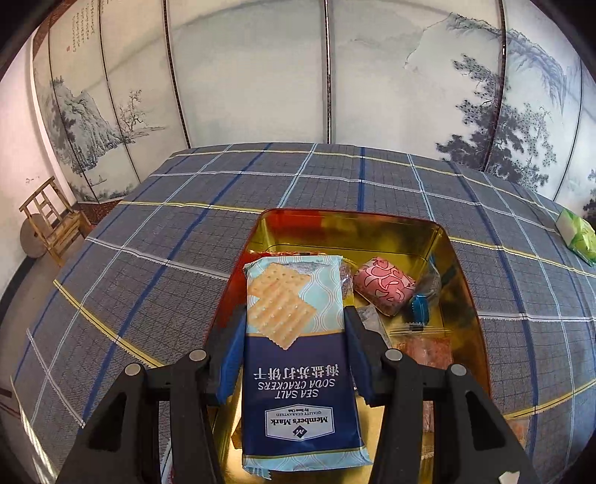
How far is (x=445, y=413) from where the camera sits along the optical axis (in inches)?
1.99

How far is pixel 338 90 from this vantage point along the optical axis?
49.1cm

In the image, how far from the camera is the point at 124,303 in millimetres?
198

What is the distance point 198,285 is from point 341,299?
6.28 inches

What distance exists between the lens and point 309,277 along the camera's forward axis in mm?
121

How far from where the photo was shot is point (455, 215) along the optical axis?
278mm

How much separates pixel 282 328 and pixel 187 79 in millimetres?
798

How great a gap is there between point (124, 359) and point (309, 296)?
191 millimetres

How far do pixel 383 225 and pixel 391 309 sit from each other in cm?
8.0

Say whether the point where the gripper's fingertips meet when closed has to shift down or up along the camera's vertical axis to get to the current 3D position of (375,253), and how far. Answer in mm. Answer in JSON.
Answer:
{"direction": "up", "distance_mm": 34}

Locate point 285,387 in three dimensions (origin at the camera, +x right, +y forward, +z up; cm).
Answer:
(-0.5, 9.0, -6.0)

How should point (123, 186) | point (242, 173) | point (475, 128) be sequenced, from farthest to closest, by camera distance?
1. point (123, 186)
2. point (475, 128)
3. point (242, 173)

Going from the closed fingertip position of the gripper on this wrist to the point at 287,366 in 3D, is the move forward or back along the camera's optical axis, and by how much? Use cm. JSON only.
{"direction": "back", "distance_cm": 3.5}

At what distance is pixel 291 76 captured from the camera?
48.7 centimetres

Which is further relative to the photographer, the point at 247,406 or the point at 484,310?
the point at 484,310

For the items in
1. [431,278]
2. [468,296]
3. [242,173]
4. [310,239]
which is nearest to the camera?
[468,296]

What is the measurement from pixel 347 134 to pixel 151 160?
0.846 m

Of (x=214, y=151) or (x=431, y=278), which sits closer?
(x=431, y=278)

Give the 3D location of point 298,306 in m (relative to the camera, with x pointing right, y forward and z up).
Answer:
(0.001, 0.112, -0.026)

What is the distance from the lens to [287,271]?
12.2 centimetres

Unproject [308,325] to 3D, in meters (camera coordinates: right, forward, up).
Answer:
(0.006, 0.107, -0.035)

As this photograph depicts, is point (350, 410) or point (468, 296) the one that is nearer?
point (350, 410)

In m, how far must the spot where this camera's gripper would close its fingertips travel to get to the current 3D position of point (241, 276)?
0.058

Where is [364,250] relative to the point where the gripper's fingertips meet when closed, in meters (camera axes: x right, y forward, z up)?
(0.071, 0.101, 0.038)

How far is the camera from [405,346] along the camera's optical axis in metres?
0.145

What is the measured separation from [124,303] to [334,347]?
23.2 centimetres

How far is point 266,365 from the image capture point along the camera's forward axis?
9.7cm
